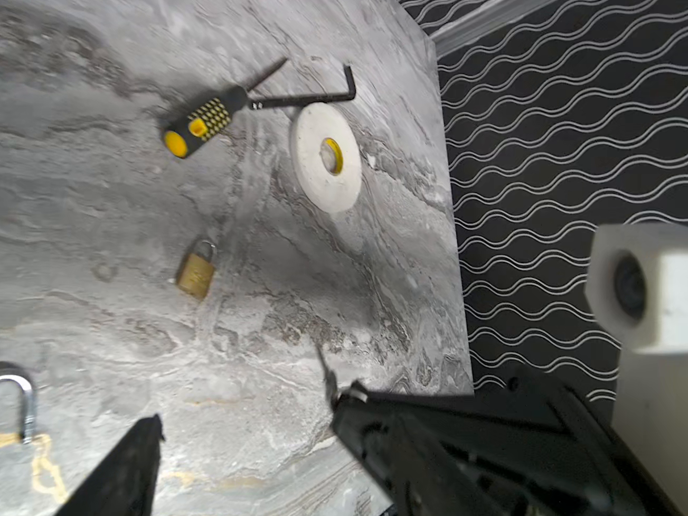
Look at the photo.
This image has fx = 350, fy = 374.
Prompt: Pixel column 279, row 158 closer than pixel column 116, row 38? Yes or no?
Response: No

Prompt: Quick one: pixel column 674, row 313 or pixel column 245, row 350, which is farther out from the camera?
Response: Pixel column 245, row 350

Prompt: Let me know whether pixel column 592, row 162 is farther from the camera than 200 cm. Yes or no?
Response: No

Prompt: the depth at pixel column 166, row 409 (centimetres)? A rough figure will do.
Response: About 23 cm

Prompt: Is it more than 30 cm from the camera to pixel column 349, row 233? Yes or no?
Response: Yes

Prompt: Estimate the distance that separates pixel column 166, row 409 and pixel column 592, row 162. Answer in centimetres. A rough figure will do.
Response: About 71 cm

